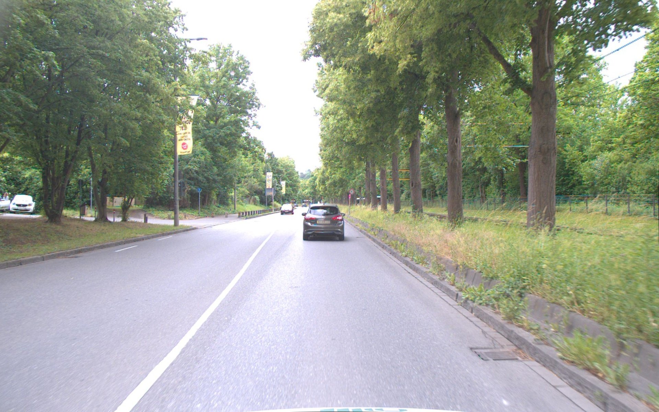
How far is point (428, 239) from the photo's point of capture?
13.9 metres

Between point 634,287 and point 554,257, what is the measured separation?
121 inches

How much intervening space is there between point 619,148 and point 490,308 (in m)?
38.4

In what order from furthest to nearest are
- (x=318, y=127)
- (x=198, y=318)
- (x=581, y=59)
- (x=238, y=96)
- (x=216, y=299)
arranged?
(x=238, y=96) → (x=318, y=127) → (x=581, y=59) → (x=216, y=299) → (x=198, y=318)

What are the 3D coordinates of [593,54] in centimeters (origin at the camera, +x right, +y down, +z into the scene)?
(423, -231, 906)

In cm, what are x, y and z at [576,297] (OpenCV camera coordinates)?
(269, 101, 618)

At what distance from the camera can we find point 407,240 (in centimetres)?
1731

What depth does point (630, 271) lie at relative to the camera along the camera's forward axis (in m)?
6.02

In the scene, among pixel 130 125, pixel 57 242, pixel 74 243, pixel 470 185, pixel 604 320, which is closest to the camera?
pixel 604 320

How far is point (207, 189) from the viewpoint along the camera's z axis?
58.4 m

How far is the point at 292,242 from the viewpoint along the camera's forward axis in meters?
22.5

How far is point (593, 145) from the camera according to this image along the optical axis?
3980 cm

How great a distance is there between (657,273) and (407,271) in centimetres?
800

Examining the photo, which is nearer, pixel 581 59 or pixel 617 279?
pixel 617 279

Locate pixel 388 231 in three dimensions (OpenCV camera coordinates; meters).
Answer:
(2.23, 1.16, 22.99)

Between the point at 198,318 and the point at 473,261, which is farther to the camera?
the point at 473,261

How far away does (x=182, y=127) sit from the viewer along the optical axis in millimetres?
33544

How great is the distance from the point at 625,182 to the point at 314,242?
24.3m

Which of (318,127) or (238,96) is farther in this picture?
(238,96)

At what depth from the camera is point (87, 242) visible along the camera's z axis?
19952mm

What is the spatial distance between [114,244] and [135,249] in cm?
210

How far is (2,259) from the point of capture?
14.3 m

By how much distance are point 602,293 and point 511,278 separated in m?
2.35
